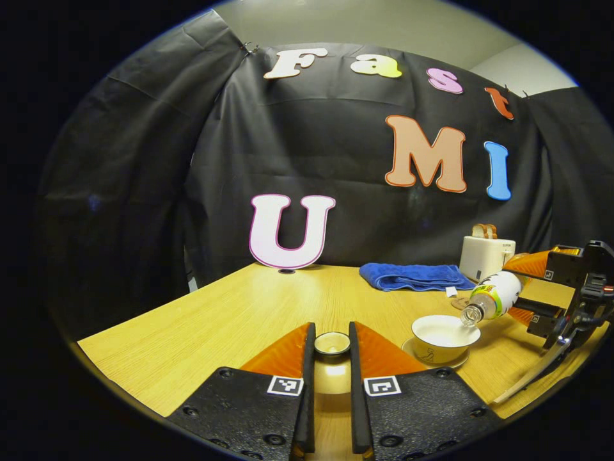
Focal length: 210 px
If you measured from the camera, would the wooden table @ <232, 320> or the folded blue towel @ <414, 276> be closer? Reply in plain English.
Measured from the camera, the closer of the wooden table @ <232, 320> and the folded blue towel @ <414, 276> is the wooden table.
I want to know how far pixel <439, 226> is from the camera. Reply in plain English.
The camera sees pixel <439, 226> at a depth of 63.7 centimeters.
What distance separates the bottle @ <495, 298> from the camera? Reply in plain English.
From the lens, the bottle @ <495, 298> is about 14.1 centimeters away.
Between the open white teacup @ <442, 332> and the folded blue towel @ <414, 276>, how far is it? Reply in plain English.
The open white teacup @ <442, 332> lies at a distance from the folded blue towel @ <414, 276> of about 34.4 centimeters.
